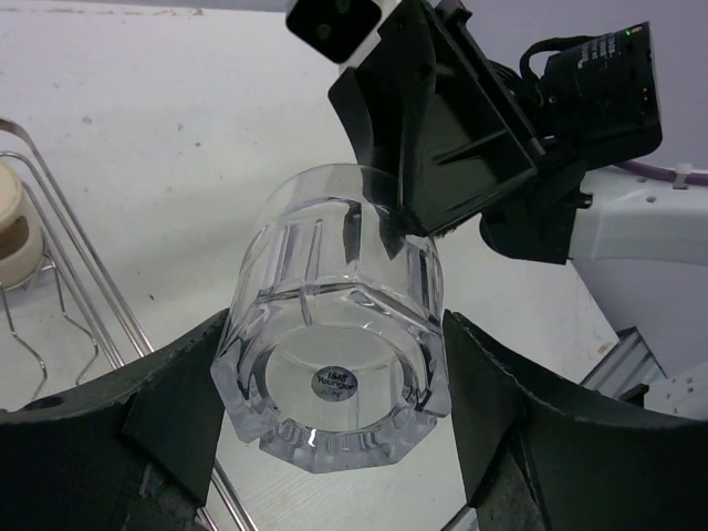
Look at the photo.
Euclidean distance pixel (419,176) to the beige-brown cup near (17,216) = 274 millimeters.
Distance (pixel (624,232), pixel (210,388)) = 281 millimeters.
nearest pick (pixel (419,176), the beige-brown cup near (17,216)) = Pixel (419,176).
